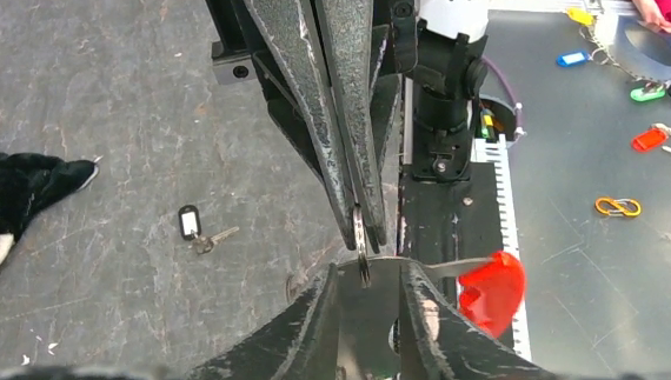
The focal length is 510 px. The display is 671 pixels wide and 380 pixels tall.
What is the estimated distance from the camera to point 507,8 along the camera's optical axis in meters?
0.796

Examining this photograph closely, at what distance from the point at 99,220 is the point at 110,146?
0.372 ft

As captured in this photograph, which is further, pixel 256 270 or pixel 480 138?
pixel 480 138

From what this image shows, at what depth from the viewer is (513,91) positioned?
68.3 cm

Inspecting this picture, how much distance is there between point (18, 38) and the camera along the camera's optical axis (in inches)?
31.67

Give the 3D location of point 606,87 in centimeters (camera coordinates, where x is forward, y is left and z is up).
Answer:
(67.9, -37.5, 14.2)

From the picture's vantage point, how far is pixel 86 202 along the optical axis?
607mm

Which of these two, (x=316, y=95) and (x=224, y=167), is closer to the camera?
(x=316, y=95)

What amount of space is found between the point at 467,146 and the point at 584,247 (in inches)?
6.99

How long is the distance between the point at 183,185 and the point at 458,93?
13.23 inches

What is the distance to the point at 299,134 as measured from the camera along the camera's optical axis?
18.2cm

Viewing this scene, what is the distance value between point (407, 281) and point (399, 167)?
502 mm

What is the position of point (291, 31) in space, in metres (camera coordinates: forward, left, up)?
(0.142, 0.012, 0.043)

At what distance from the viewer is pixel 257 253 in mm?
554

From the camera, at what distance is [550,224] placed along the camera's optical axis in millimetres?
552

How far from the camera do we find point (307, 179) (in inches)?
24.11

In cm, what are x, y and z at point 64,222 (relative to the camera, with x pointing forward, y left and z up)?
(59.2, 30.4, -3.8)

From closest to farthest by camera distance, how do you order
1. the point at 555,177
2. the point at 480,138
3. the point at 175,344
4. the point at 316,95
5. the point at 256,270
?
the point at 316,95 → the point at 175,344 → the point at 256,270 → the point at 555,177 → the point at 480,138

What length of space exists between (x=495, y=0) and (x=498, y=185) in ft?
1.213

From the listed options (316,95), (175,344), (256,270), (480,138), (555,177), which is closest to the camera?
(316,95)

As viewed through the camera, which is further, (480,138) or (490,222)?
(480,138)

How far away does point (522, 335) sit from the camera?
478mm

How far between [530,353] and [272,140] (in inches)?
15.33
